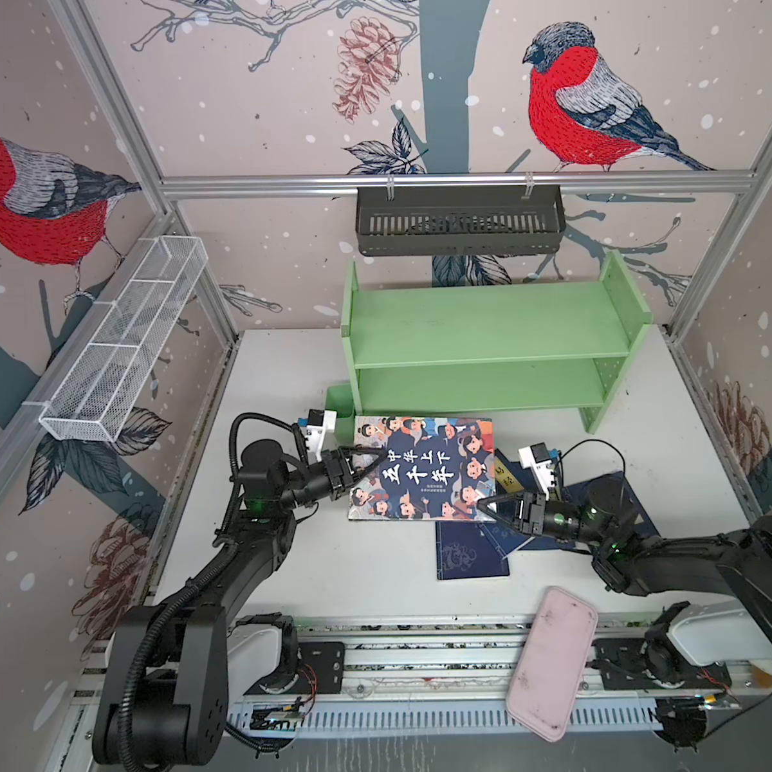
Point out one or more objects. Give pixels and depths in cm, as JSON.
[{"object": "white wire mesh basket", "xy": [93, 401], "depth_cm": 70.7}, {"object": "pink plastic tray", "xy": [551, 671], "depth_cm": 71.7}, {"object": "green wooden shelf", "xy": [497, 347], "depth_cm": 81.8}, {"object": "aluminium base rail", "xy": [404, 675], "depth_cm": 74.7}, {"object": "black hanging basket", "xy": [392, 221], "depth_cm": 95.0}]
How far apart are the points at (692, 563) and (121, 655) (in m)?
0.593
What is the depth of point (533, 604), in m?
0.809
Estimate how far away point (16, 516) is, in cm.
64.4
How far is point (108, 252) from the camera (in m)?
0.833
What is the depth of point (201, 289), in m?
1.127
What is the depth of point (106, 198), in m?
0.827
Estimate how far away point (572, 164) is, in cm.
94.6
